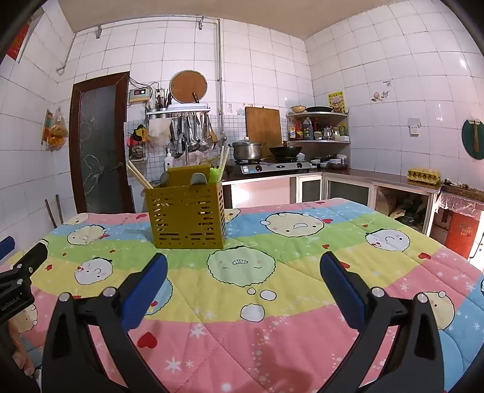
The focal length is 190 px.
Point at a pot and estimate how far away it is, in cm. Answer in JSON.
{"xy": [246, 149], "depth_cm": 148.9}
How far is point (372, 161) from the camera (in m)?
1.620
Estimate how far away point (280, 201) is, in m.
1.568
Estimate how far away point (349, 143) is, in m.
1.835
